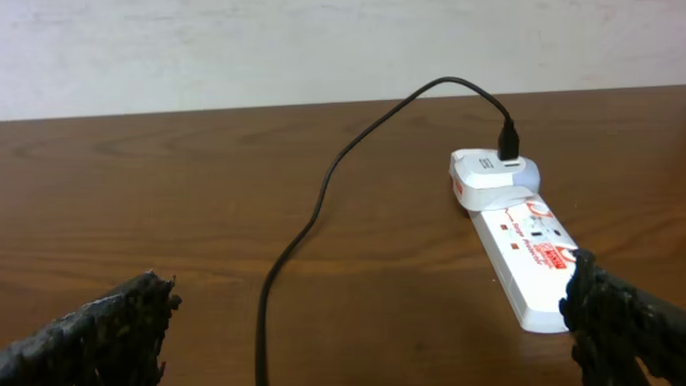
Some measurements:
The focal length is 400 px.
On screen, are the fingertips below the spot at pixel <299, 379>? No.
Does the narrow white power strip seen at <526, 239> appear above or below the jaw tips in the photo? Above.
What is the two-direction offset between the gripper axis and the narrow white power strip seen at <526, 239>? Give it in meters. Right by 0.13 m / down by 0.11 m.
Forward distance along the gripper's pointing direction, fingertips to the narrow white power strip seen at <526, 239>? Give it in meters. Roughly 0.19 m.
